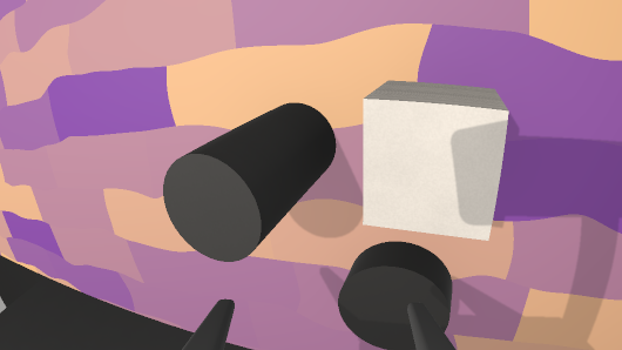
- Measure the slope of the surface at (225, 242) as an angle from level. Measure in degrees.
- 0°
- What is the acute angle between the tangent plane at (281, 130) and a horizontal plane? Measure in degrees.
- 90°
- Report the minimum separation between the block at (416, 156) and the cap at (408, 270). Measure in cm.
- 3.1 centimeters
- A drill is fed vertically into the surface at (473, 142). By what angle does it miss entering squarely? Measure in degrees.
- 0°
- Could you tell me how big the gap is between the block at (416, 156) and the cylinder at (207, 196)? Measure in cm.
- 2.2 centimeters
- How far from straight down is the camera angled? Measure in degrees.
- 31°
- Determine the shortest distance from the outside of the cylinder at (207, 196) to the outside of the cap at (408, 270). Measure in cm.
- 4.2 centimeters
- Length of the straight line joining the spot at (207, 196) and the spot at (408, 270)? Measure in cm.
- 8.9 centimeters
